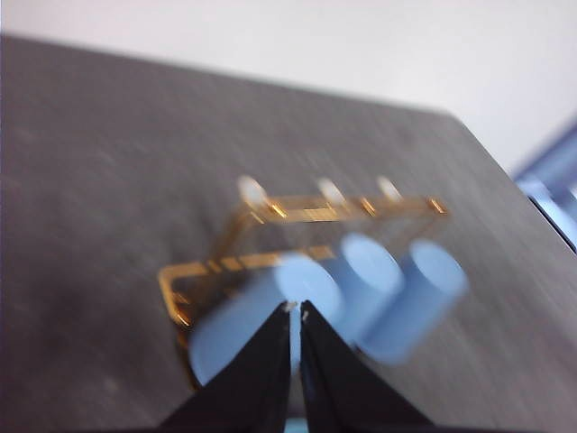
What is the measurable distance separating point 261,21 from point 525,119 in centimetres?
90.4

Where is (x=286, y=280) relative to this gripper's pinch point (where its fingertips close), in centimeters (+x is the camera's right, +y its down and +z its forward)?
(-0.7, 1.3, 14.6)

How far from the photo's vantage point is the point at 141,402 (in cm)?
33.3

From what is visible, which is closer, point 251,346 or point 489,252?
point 251,346

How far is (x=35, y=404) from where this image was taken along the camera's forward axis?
30.1cm

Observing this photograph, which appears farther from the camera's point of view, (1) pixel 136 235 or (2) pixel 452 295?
(1) pixel 136 235

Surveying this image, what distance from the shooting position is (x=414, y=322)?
0.36 metres

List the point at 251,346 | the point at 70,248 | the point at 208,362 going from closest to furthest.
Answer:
1. the point at 251,346
2. the point at 208,362
3. the point at 70,248

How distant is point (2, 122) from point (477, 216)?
75.4cm

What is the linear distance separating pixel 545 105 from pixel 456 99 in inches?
14.52

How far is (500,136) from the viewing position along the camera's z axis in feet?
4.00

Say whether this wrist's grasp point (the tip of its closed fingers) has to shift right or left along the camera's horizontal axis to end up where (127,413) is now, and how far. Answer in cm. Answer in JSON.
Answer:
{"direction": "left", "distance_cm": 13.3}

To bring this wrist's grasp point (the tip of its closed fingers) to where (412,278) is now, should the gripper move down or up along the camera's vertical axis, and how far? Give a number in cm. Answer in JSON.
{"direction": "down", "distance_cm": 2.2}

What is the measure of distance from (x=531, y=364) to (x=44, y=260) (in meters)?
0.62

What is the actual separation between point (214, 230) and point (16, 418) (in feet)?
0.82

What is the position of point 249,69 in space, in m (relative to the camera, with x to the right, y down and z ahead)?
(-0.081, -0.260, 0.725)

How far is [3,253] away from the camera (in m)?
0.36

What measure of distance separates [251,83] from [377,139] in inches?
10.43

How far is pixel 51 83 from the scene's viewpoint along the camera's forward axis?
0.51 metres

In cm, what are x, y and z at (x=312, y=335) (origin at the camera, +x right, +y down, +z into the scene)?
(0.4, 2.8, 9.8)

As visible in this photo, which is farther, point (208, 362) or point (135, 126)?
point (135, 126)

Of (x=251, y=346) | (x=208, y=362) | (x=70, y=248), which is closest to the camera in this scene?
(x=251, y=346)

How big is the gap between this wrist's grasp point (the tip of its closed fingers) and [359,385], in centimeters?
4.7

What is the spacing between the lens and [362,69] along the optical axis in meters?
0.83

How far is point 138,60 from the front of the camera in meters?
0.62

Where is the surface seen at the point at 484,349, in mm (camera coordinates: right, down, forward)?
(256, 180, 557)

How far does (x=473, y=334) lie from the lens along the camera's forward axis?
0.57 metres
